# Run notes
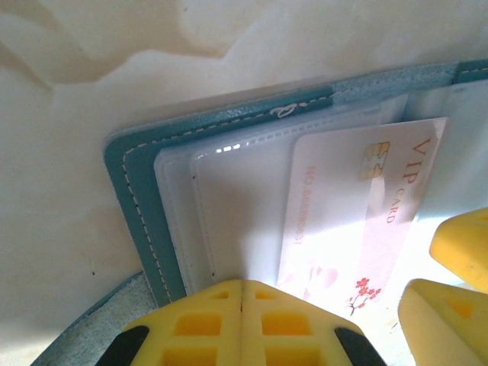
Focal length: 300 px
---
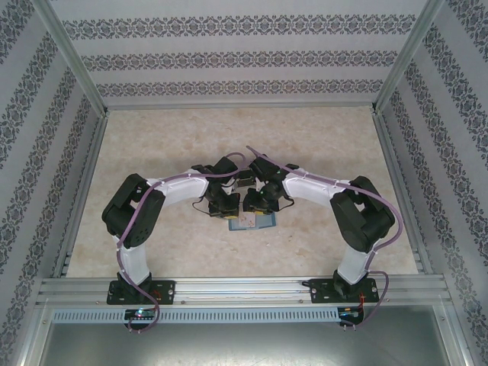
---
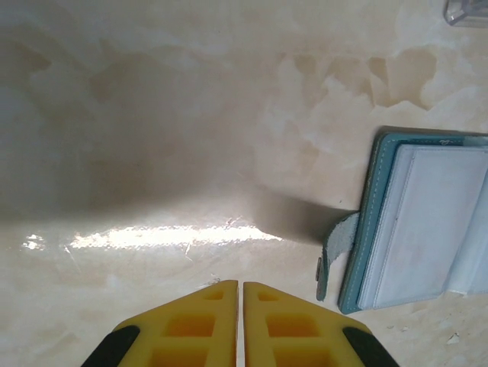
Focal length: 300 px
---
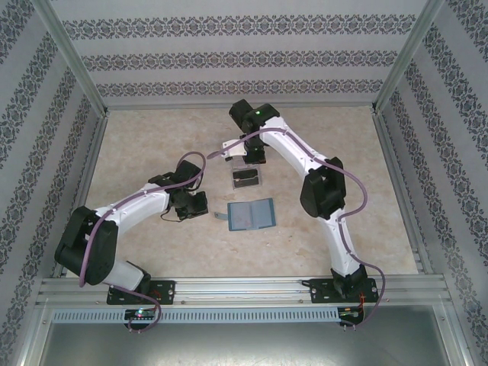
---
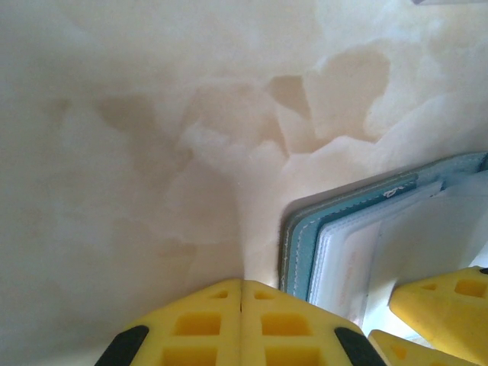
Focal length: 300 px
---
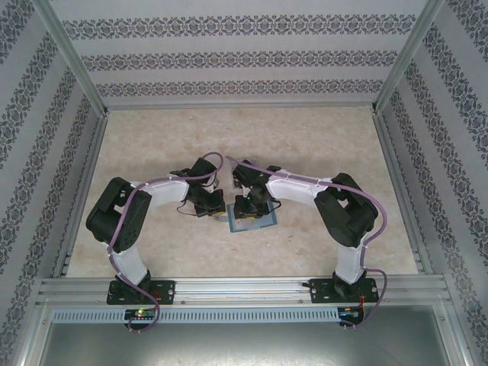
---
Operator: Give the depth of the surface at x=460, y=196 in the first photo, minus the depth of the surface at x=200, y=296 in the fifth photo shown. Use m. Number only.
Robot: 0.042
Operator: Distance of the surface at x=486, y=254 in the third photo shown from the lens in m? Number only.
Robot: 0.186
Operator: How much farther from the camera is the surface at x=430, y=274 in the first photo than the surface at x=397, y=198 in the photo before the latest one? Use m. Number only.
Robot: 0.045
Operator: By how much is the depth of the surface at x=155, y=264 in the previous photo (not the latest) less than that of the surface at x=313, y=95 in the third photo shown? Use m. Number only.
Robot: 0.052
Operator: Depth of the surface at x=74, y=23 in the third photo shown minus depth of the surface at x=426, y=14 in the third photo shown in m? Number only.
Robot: -0.040
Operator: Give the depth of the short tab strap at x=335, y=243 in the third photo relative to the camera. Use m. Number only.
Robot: 0.146
